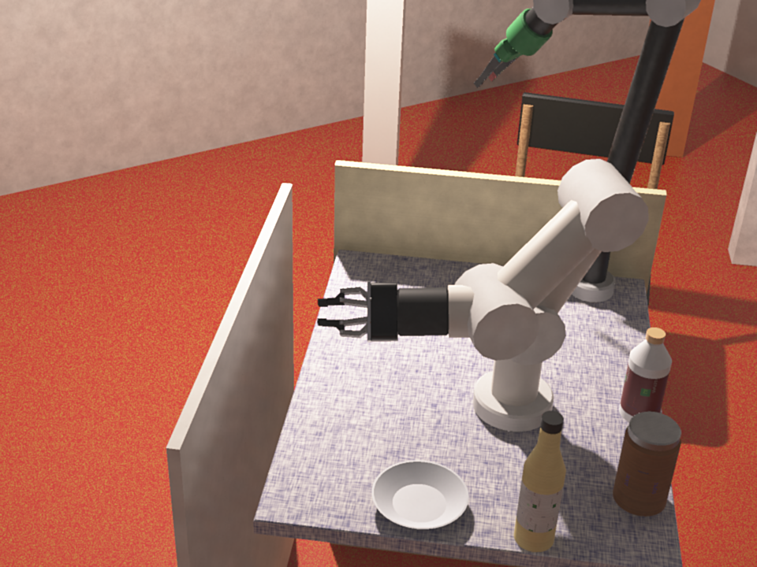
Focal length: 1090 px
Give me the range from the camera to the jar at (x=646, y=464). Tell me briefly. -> The depth is 5.3ft.
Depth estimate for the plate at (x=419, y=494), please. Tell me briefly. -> 5.5ft.
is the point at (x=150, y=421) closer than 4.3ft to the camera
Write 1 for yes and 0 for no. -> 0
